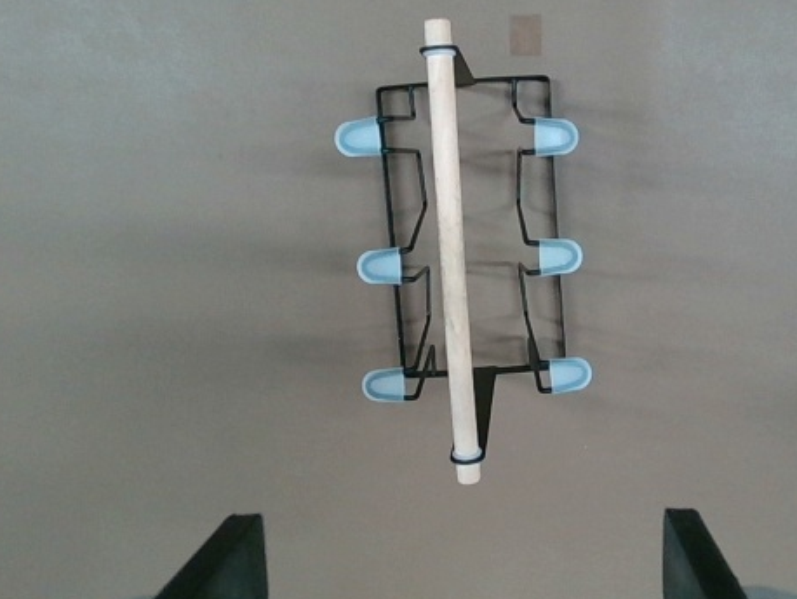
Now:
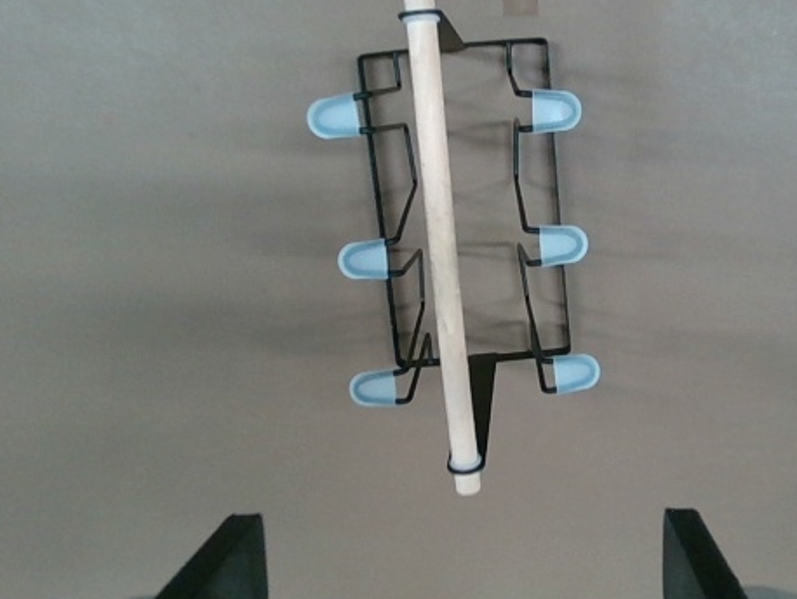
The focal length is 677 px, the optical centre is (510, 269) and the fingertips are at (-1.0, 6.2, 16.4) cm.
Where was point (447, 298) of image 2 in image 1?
[455, 300]
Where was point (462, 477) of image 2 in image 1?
[463, 467]
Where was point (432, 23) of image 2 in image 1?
[449, 57]
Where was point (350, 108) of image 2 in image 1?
[373, 130]
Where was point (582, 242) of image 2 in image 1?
[577, 255]
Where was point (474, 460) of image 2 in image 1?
[475, 452]
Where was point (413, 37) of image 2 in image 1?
[432, 68]
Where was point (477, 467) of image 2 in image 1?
[478, 458]
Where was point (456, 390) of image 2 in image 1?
[461, 386]
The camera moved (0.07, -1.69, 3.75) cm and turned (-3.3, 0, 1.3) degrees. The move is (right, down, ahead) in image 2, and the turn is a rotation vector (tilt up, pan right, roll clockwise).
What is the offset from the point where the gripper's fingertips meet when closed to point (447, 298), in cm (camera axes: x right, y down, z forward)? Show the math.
Same point in image 1: (455, 300)
Lens distortion: small
With the camera's turn undone = (455, 300) rotated by (3.3, 0, -1.3) degrees = (455, 262)
Disparity in y = 262 - 298 = -36 px
Pixels from centre = 262 - 269 = -7 px
Depth = (focal length * move down - pixels from centre * move ahead) / disparity = (677 * (-1.69) - (-7) * 3.75) / (-36) = (-1144.13 - (-26.25)) / (-36) = -1117.88 / (-36) = 31.1 cm
Right of the camera = (x - centre x) * depth / focal length = (447 - 510) * 31.1 / 677 = -2.9 cm
Down from the camera = (y - centre y) * depth / focal length = (298 - 269) * 31.1 / 677 = 1.3 cm
From the fingertips = (right, down, depth) - fingertips = (-2.9, 1.3, 31.1) - (-1.0, 6.2, 16.4) = (-1.9, -4.9, 14.7) cm
Between the fingers? no
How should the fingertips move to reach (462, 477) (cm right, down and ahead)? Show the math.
Same point in image 1: (463, 467)
Lens distortion: small
With the camera's turn undone = (463, 467) rotated by (3.3, 0, -1.3) degrees = (468, 426)
Disparity in y = 426 - 477 = -51 px
Pixels from centre = 426 - 269 = 157 px
Depth = (focal length * move down - pixels from centre * move ahead) / disparity = (677 * (-1.69) - 157 * 3.75) / (-51) = (-1144.13 - 588.75) / (-51) = -1732.88 / (-51) = 34.0 cm
Right of the camera = (x - centre x) * depth / focal length = (462 - 510) * 34.0 / 677 = -2.4 cm
Down from the camera = (y - centre y) * depth / focal length = (477 - 269) * 34.0 / 677 = 10.4 cm
From the fingertips = (right, down, depth) - fingertips = (-2.4, 10.4, 34.0) - (-1.0, 6.2, 16.4) = (-1.4, 4.2, 17.6) cm
Between the fingers? no
